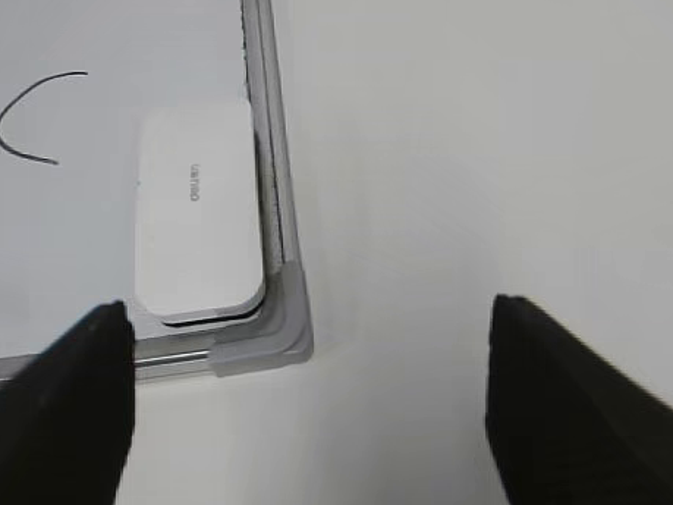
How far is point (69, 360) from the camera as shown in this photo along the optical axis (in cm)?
9.6

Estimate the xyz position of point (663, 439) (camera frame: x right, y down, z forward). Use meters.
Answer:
(0.035, 0.020, 0.080)

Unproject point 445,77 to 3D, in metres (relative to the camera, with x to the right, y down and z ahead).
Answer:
(0.065, -0.105, 0.428)

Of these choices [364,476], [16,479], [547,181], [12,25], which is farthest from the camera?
[12,25]

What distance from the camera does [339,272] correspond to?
1.195 feet

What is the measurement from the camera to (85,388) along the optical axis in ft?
0.32

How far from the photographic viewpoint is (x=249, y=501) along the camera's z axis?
0.31m

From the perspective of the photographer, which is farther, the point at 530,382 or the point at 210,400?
the point at 210,400

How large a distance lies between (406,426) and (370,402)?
0.74 inches

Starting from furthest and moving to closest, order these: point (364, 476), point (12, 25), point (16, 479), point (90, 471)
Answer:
point (12, 25)
point (364, 476)
point (90, 471)
point (16, 479)

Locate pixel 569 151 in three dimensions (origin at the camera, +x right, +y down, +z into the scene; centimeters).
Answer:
(12.6, -5.5, 39.2)

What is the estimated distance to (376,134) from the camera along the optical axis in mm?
409

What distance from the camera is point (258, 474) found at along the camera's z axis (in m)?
0.32

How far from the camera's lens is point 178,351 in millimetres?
336

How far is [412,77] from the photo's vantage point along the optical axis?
429 millimetres

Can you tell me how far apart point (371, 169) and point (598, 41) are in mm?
165

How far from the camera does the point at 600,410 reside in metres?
0.09

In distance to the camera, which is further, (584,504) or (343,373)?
(343,373)

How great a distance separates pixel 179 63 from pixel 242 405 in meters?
0.23

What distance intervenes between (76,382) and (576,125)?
0.36 m

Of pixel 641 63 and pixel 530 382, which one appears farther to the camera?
pixel 641 63

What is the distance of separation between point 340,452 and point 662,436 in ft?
0.82
